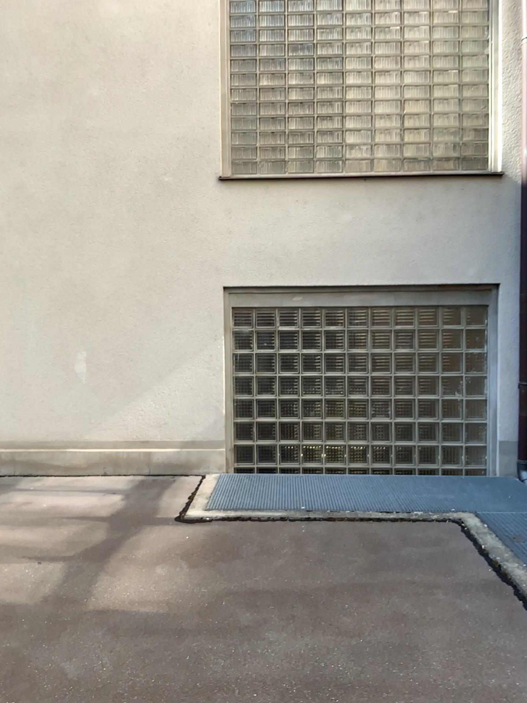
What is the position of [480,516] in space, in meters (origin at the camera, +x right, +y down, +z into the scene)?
(1.49, 1.15, 4.06)

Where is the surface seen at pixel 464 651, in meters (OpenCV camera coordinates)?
(0.83, 1.25, 2.45)

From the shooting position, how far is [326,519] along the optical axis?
4.11 m

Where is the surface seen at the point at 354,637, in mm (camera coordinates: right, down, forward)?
(389, 1250, 2564)

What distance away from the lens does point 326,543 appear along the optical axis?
3.66 metres

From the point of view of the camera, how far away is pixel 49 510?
427cm

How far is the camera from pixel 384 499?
14.6 feet

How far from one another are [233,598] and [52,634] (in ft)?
2.80

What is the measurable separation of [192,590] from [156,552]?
57cm

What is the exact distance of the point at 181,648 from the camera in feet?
8.25

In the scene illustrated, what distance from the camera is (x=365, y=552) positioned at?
11.5ft

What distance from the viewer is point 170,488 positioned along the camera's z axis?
15.8 ft

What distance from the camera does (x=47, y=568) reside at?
130 inches

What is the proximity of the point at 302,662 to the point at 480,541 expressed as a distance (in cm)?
171

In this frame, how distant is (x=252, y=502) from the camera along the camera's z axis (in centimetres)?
445
